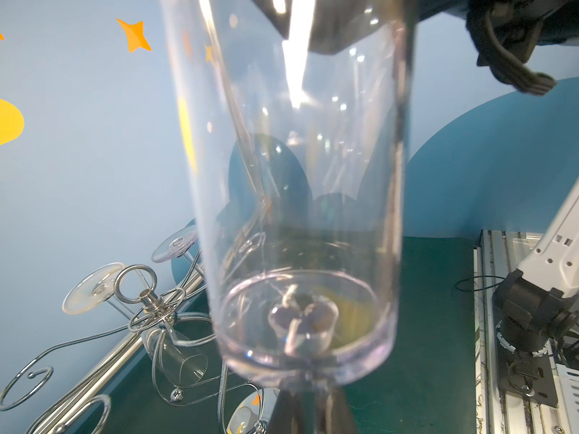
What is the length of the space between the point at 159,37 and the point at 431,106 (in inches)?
26.33

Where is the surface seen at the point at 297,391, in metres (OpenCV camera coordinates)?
(0.003, 0.056, 0.078)

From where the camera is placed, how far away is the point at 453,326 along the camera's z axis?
0.450m

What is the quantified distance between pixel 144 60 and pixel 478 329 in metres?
0.910

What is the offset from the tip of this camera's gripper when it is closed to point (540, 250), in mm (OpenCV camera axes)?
(351, -16, 230)

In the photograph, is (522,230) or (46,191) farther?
(522,230)

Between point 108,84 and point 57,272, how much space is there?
372 millimetres

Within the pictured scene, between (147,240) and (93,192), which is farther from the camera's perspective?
(147,240)

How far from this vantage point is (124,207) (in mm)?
594

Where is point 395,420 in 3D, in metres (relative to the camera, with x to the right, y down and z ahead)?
(0.174, 0.310, 0.357)

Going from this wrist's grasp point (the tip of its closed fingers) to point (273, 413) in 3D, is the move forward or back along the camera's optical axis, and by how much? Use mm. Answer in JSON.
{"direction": "back", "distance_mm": 20}

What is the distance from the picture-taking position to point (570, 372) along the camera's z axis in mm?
334

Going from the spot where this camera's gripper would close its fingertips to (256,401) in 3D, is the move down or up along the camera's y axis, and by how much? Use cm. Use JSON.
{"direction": "down", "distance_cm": 26.1}

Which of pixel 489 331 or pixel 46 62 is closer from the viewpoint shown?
pixel 489 331

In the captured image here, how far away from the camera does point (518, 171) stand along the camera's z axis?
0.536 m

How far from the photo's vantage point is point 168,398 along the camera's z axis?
50.6 cm

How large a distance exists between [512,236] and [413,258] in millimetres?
255

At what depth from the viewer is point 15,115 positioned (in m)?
0.460

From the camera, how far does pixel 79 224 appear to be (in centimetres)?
52.6

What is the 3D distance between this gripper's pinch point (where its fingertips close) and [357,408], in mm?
405

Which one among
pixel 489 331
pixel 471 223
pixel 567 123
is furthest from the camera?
pixel 471 223

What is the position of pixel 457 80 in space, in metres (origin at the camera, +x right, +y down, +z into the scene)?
(0.357, -0.267, 0.519)

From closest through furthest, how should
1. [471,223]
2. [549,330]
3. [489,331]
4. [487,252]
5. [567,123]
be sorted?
[549,330], [489,331], [567,123], [487,252], [471,223]

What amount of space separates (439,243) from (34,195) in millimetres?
887

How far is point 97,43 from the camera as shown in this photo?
0.557 metres

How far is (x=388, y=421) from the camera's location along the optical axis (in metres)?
0.360

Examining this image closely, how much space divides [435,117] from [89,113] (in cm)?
74.3
